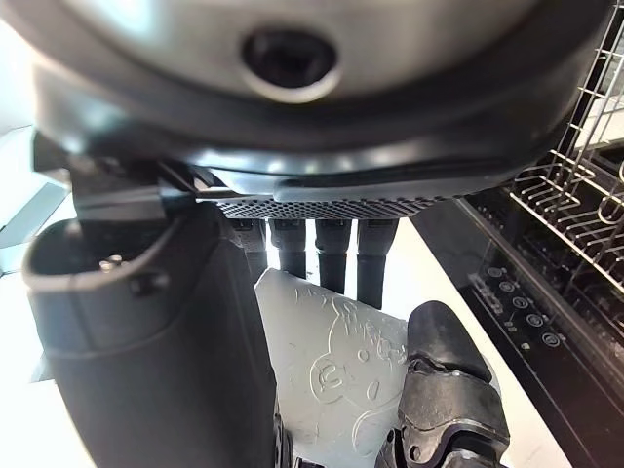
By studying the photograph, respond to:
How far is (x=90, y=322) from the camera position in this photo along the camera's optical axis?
0.156ft

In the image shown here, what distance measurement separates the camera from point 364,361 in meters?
0.100

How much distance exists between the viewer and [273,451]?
0.262 feet

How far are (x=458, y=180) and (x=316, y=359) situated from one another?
0.072m

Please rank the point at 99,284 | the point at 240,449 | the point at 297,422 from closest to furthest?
the point at 99,284 → the point at 240,449 → the point at 297,422

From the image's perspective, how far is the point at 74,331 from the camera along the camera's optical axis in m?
0.048

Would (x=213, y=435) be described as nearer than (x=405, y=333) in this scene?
Yes

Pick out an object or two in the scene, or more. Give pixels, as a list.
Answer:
- cup (332,374)

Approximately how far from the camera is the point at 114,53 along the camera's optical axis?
0.137 feet

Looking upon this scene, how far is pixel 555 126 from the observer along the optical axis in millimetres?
55

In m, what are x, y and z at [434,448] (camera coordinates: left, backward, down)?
(-0.035, -0.083, 0.057)

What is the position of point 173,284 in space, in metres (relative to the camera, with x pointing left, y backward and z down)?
(0.024, -0.052, 0.007)

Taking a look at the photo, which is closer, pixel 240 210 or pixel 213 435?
pixel 213 435

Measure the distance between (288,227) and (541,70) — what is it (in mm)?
94

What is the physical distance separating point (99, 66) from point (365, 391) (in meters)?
0.104

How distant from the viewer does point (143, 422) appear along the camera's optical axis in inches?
2.12

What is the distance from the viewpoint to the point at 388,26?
0.132 feet

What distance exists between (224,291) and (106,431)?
0.105ft
